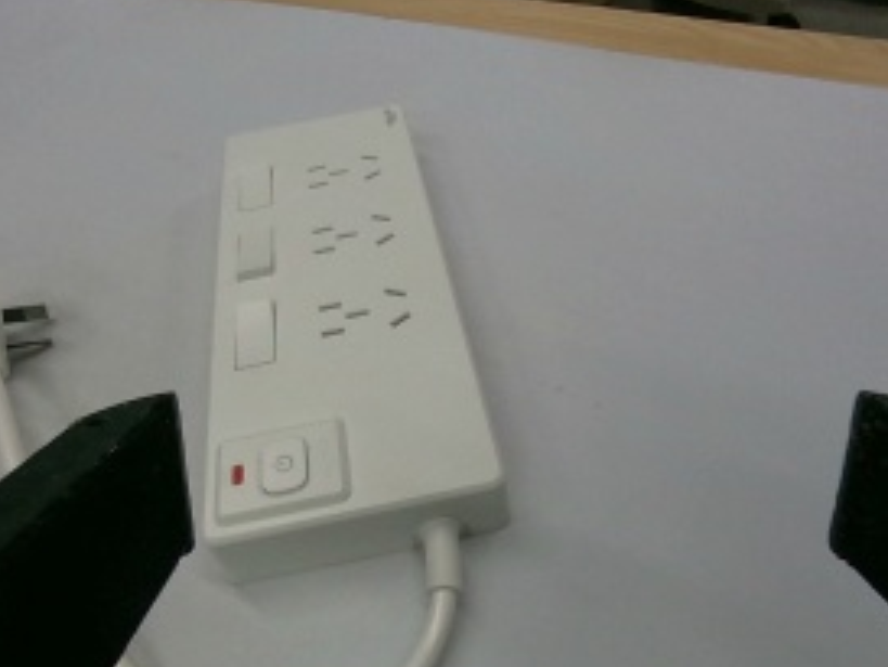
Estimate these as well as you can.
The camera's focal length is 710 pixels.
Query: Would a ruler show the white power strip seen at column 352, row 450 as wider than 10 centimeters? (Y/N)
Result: N.
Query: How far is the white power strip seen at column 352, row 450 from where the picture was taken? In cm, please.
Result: 20.6
